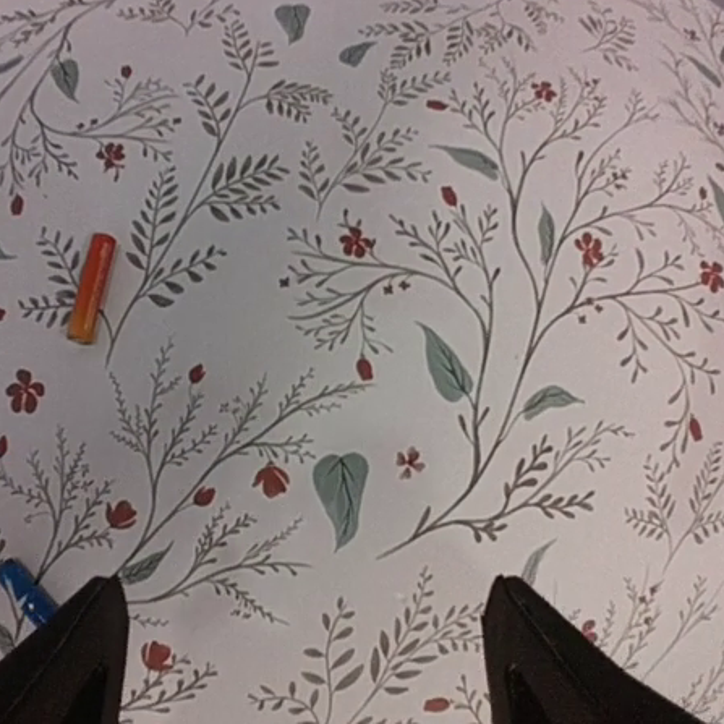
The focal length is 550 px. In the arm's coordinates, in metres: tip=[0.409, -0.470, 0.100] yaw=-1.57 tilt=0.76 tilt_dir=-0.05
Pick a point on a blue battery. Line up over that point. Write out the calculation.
Blue battery: at (12, 574)
Where the gripper would land: (294, 565)
Offset right in the picture ≈ -0.103 m
Offset up in the picture ≈ -0.010 m
Picture right, in the arm's axes = (cos(yaw), sin(yaw)) = (cos(-1.57), sin(-1.57)) = (0.001, -1.000)
Picture up, in the arm's axes = (-sin(yaw), cos(yaw)) = (1.000, 0.001)
Move = offset right * picture right + offset up * picture up = -0.103 * (0.001, -1.000) + (-0.010) * (1.000, 0.001) = (-0.010, 0.103) m
Goal = tip + move = (0.409, -0.470) + (-0.010, 0.103) = (0.399, -0.367) m
Length of the move = sqrt((-0.010)^2 + 0.103^2) = 0.103 m
Lined up before moving (within 0.02 m)? 0.103 >= 0.02, so no
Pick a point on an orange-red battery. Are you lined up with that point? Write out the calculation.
Orange-red battery: at (91, 293)
Where the gripper would land: (294, 565)
Offset right in the picture ≈ -0.077 m
Offset up in the picture ≈ 0.096 m
Picture right, in the arm's axes = (cos(yaw), sin(yaw)) = (cos(-1.57), sin(-1.57)) = (0.001, -1.000)
Picture up, in the arm's axes = (-sin(yaw), cos(yaw)) = (1.000, 0.001)
Move = offset right * picture right + offset up * picture up = -0.077 * (0.001, -1.000) + 0.096 * (1.000, 0.001) = (0.096, 0.077) m
Goal = tip + move = (0.409, -0.470) + (0.096, 0.077) = (0.505, -0.393) m
Length of the move = sqrt(0.096^2 + 0.077^2) = 0.123 m
Lined up (within 0.02 m)? 0.123 >= 0.02, so no
